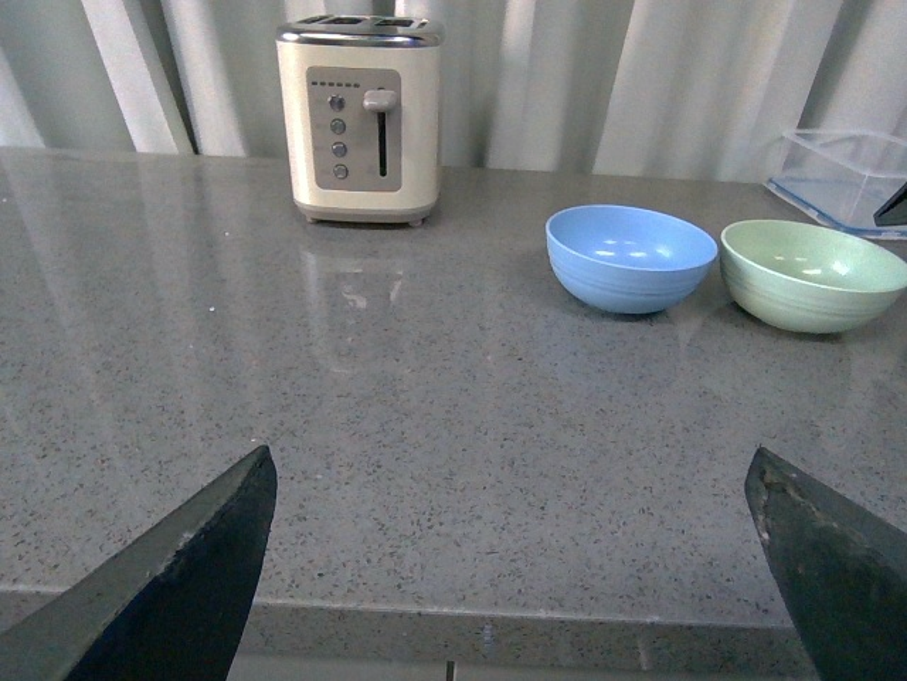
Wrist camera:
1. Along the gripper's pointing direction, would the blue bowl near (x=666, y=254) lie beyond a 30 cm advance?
yes
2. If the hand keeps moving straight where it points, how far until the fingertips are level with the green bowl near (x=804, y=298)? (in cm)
~27.7 cm
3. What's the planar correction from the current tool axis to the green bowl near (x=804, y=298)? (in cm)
right: 23.5 cm and down: 9.5 cm
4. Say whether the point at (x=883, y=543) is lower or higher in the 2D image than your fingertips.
lower
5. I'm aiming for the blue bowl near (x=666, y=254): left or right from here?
right
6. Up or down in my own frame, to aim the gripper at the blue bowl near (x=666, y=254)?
down
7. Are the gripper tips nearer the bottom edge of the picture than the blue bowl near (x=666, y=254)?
yes
